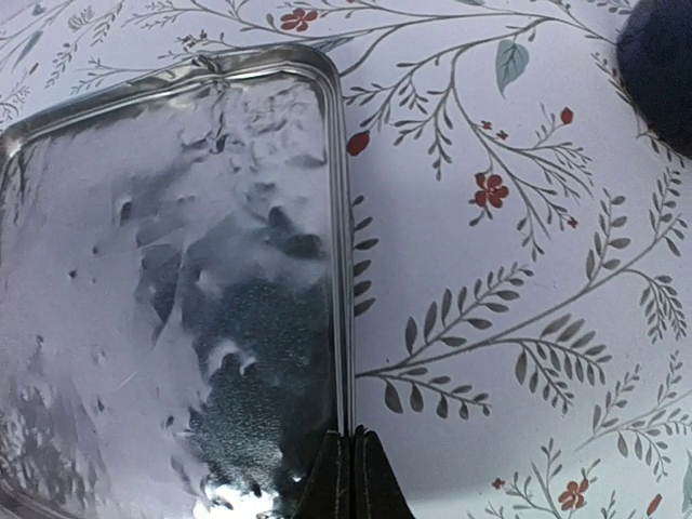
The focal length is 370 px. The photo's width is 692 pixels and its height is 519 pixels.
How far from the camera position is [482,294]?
11.0cm

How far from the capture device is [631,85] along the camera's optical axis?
11.7 cm

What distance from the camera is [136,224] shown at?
0.111 m

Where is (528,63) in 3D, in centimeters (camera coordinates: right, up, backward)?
(7.5, 8.0, -12.6)

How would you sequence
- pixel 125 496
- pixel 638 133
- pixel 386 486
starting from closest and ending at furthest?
pixel 386 486, pixel 125 496, pixel 638 133

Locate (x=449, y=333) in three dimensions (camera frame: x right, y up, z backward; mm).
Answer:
(31, -23, -109)

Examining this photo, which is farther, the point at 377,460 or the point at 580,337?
the point at 580,337

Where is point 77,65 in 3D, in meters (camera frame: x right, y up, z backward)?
(-0.142, 0.101, -0.140)

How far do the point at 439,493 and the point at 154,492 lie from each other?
0.093 metres

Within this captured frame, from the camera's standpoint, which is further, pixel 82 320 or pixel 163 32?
pixel 163 32

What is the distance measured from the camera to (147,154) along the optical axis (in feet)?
0.380

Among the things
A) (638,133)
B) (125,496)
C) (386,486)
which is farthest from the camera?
(638,133)

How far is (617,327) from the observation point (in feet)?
0.346

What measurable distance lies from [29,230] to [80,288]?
4.0 cm

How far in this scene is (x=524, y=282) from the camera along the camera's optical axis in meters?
0.110

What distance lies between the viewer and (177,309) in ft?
0.352

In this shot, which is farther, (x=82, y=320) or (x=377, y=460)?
(x=82, y=320)

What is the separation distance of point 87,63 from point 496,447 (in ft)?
0.808

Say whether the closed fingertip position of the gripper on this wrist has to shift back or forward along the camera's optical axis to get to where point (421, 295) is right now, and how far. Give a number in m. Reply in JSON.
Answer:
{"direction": "forward", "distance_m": 0.018}

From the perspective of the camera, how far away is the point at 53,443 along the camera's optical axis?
0.095 metres

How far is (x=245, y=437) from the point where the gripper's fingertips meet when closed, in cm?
3.4

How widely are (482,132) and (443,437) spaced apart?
0.104m

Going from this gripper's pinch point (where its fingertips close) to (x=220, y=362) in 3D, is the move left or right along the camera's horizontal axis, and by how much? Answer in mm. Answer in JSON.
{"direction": "left", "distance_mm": 40}

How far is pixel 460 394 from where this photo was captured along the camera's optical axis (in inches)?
4.14

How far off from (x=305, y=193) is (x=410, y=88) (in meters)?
0.057

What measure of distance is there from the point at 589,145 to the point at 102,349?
0.634 ft

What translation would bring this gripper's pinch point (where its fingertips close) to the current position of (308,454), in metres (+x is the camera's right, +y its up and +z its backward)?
(-0.013, -0.008, -0.008)
